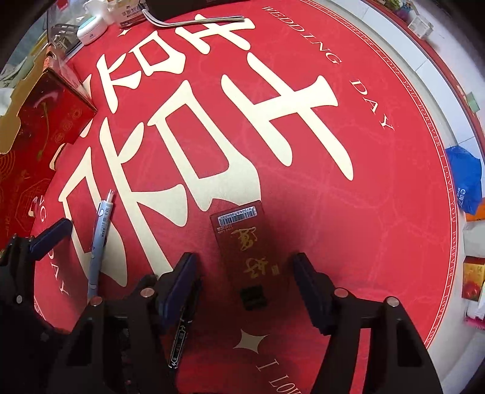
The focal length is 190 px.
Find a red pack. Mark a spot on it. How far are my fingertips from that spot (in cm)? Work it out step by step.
Where the fingertips would meet: pixel (246, 258), depth ≈ 12.9 cm
Red pack: pixel (245, 242), depth ≈ 11.2 cm
Ahead = object depth - fingertip depth = 11.2 - 12.9 = -1.7 cm
Right of the fingertips ≈ -0.1 cm
Down from the fingertips ≈ -1.5 cm
Total distance = √(ahead² + right² + down²) = √((-1.7)² + (-0.1)² + (-1.5)²) = 2.3 cm
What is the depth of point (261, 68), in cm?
13.9
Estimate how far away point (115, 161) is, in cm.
13.0
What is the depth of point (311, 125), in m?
0.133
